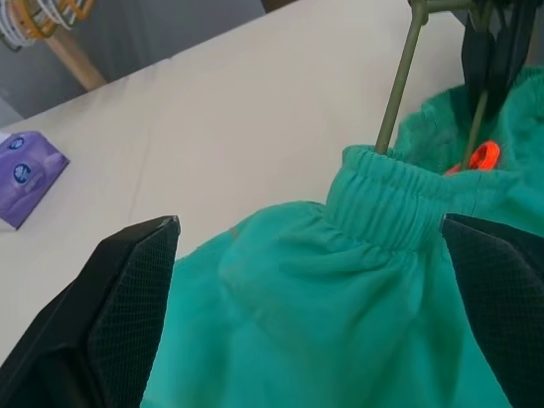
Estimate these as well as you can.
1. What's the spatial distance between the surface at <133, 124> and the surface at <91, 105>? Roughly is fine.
15 centimeters.
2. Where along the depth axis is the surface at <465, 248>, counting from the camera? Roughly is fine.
9 centimeters.
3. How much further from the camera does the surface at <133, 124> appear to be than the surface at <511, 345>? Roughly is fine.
44 centimeters.
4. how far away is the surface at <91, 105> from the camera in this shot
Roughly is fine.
61 centimeters.
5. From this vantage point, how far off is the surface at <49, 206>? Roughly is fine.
47 centimeters.
